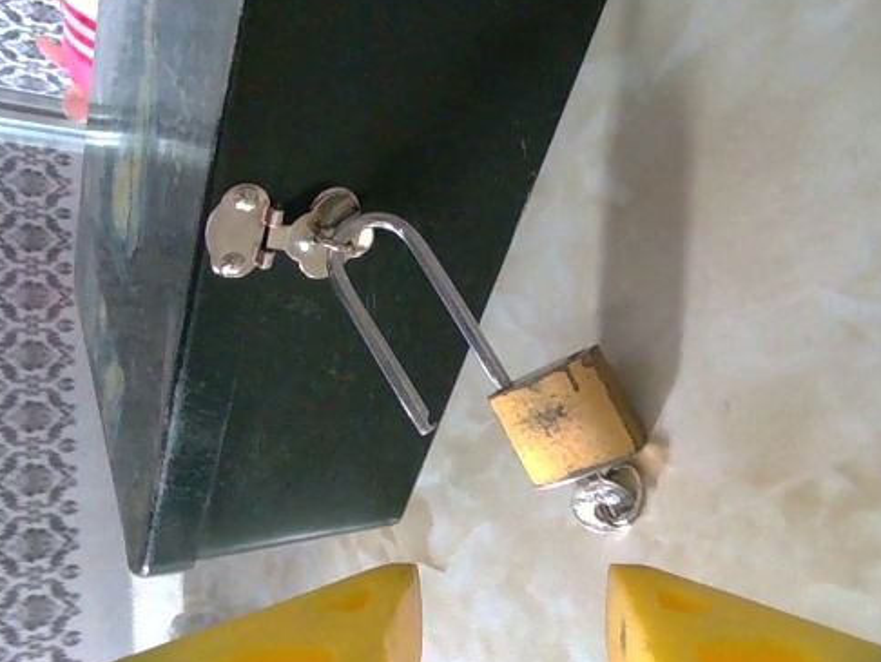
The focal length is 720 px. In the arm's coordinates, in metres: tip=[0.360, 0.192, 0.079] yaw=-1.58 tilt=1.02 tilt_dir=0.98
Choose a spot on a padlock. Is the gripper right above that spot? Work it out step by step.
Padlock: pixel (568, 418)
Going straight down, the gripper lands at: (809, 523)
Error right in the image: about -0.048 m
Error up in the image: about 0.018 m
Image right, in the arm's axes = (cos(yaw), sin(yaw)) = (cos(-1.58), sin(-1.58)) = (-0.009, -1.000)
Image up, in the arm's axes = (-sin(yaw), cos(yaw)) = (1.000, -0.009)
Move = error right * image right + error up * image up = -0.048 * (-0.009, -1.000) + 0.018 * (1.000, -0.009) = (0.018, 0.048) m
New position = tip + move = (0.360, 0.192) + (0.018, 0.048) = (0.378, 0.240) m
Distance to move = sqrt(0.018^2 + 0.048^2) = 0.051 m
Lined up (within 0.02 m)? 0.051 >= 0.02, so no
